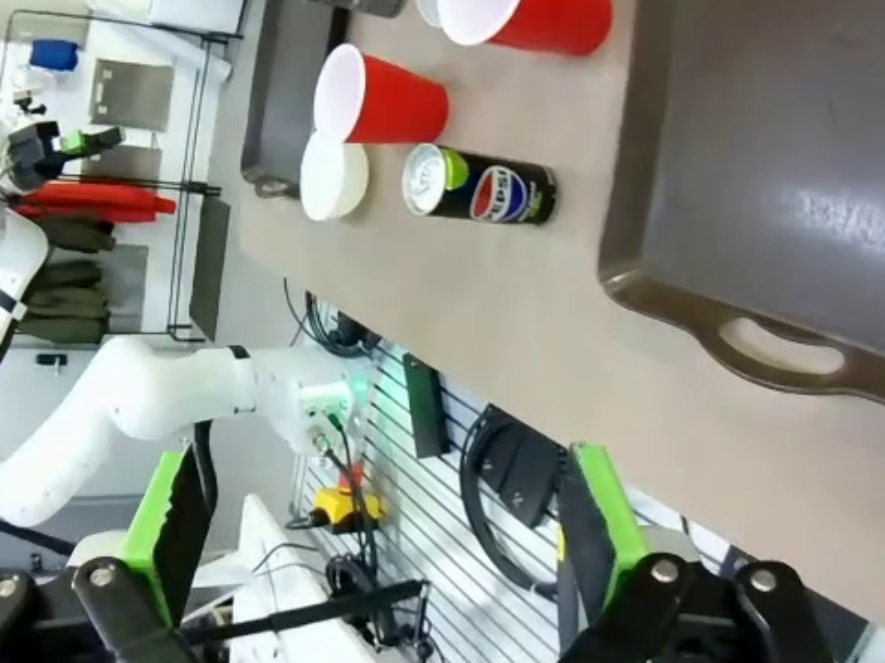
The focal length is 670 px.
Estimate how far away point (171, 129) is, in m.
4.58
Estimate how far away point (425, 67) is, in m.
0.68
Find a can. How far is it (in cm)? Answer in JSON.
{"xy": [448, 182], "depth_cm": 45.1}
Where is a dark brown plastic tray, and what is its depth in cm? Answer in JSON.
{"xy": [783, 191], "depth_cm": 33.8}
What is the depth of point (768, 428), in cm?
34.3
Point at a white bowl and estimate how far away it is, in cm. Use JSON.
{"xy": [335, 169], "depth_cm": 76.1}
